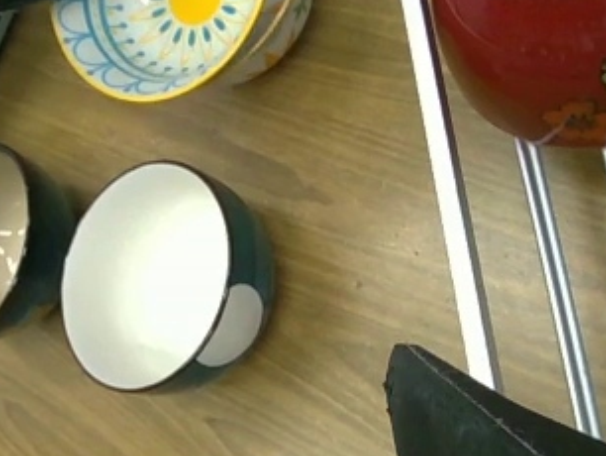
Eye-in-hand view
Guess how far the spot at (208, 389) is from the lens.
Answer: Depth: 0.409m.
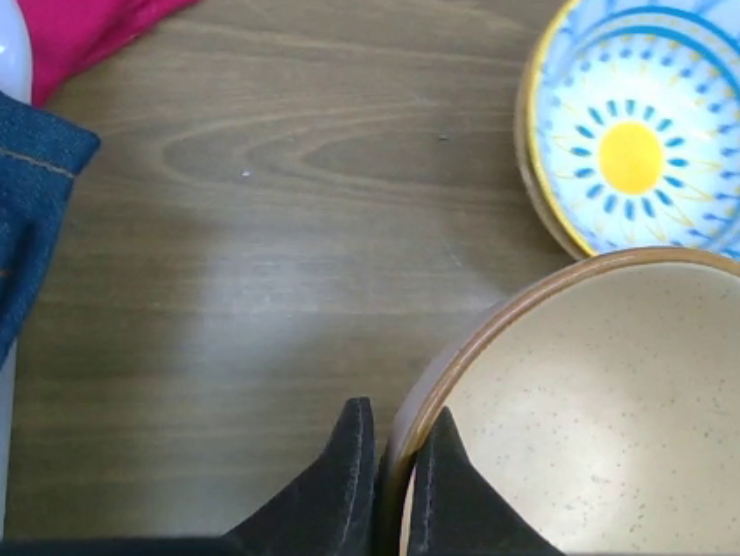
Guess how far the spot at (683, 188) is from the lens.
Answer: Depth: 0.286m.
